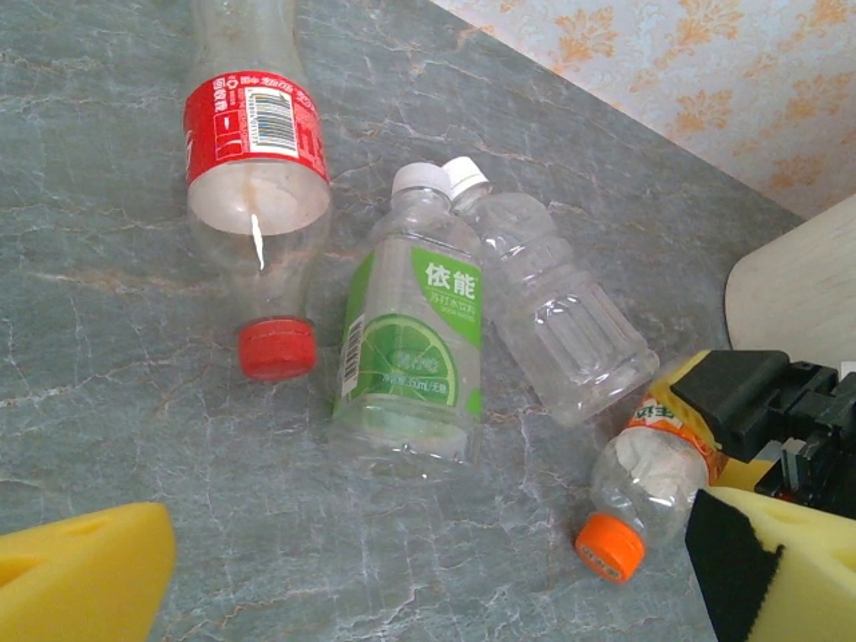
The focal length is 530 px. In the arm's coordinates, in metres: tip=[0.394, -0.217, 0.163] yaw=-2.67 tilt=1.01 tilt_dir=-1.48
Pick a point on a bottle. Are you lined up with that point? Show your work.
Bottle: pixel (260, 199)
Going straight down, the gripper lands at: (244, 550)
Offset right in the image ≈ -0.023 m (measured in the arm's xy plane; from this camera angle, the point appears right of the landing spot)
Offset up in the image ≈ 0.126 m
Image right, in the arm's axes = (cos(yaw), sin(yaw)) = (cos(-2.67), sin(-2.67)) = (-0.891, -0.454)
Image up, in the arm's axes = (-sin(yaw), cos(yaw)) = (0.454, -0.891)
Move = offset right · image right + offset up · image up = -0.023 · (-0.891, -0.454) + 0.126 · (0.454, -0.891) = (0.078, -0.102) m
Target = tip + move = (0.394, -0.217) + (0.078, -0.102) = (0.472, -0.319) m
Length of the move = √(0.078² + (-0.102)²) = 0.128 m
Lined up (within 0.02 m)? 0.128 ≥ 0.02, so no
